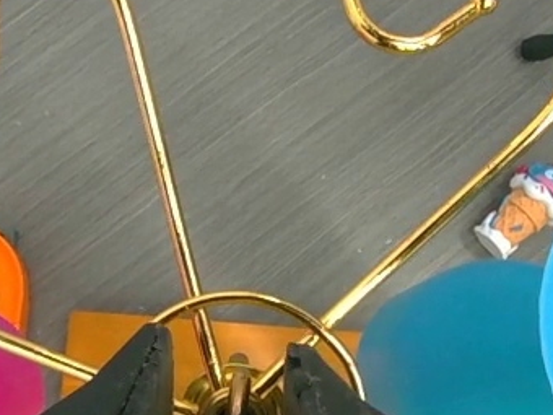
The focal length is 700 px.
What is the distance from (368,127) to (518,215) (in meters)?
0.120

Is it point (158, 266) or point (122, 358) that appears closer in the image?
point (122, 358)

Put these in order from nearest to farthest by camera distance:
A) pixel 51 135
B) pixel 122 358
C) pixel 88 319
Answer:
pixel 122 358 < pixel 88 319 < pixel 51 135

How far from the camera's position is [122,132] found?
1.631ft

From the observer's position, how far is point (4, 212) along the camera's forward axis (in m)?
0.475

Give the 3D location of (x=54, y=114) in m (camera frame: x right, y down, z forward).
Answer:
(-0.158, -0.065, 0.496)

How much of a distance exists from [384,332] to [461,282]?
0.127 ft

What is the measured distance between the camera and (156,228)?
481 mm

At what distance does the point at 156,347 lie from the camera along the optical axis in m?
0.125

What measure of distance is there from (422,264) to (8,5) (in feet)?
1.153

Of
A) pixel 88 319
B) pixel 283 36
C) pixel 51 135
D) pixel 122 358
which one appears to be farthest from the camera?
pixel 283 36

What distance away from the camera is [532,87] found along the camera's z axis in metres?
0.533

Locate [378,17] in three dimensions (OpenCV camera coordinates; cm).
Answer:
(7.4, -14.0, 53.7)

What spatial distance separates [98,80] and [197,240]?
0.137m

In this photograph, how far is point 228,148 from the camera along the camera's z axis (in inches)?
19.70

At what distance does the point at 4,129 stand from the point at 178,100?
124mm

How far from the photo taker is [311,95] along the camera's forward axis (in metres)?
0.516

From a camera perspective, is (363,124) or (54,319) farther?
(363,124)

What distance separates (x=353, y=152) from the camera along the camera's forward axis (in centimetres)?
50.8

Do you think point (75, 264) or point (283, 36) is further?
point (283, 36)

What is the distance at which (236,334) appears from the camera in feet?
1.464

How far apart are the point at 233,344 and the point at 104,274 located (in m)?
0.102

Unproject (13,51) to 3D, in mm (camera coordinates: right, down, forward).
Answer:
(-190, -112, 507)
